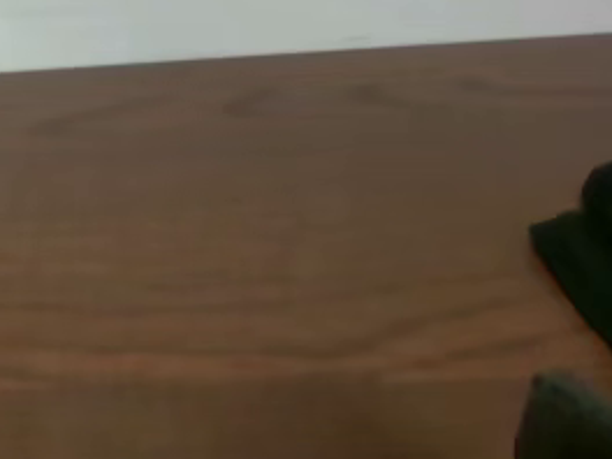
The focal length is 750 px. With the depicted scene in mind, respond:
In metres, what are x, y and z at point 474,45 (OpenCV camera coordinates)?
(0.126, -0.143, 0.611)

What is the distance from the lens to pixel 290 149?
1.581ft

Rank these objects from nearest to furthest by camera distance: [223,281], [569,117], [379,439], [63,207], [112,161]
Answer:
[379,439], [223,281], [63,207], [112,161], [569,117]

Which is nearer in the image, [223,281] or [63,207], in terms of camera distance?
[223,281]

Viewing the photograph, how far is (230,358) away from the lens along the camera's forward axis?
1.104 feet

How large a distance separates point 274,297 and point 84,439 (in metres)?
0.12

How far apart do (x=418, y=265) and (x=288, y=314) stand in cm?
7.3

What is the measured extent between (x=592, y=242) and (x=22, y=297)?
0.27m

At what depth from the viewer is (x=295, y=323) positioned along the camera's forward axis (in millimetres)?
356

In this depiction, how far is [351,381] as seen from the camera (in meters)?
0.33

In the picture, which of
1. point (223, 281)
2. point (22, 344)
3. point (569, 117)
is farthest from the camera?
point (569, 117)

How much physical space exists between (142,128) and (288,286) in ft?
0.61

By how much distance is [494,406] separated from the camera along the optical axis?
1.056ft

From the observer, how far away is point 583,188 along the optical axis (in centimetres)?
43.2

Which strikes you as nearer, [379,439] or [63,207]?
[379,439]

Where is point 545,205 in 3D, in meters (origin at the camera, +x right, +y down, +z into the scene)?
(0.123, -0.014, 0.435)

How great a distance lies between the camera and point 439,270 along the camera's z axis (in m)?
0.39

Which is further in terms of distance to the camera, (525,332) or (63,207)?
(63,207)

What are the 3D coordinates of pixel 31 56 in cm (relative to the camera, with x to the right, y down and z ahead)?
(-22.2, -14.0, 57.5)

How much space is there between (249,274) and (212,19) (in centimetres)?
27.2

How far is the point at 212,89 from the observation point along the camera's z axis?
0.55 meters

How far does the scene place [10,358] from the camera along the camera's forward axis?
33.0 cm

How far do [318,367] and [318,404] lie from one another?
20 mm
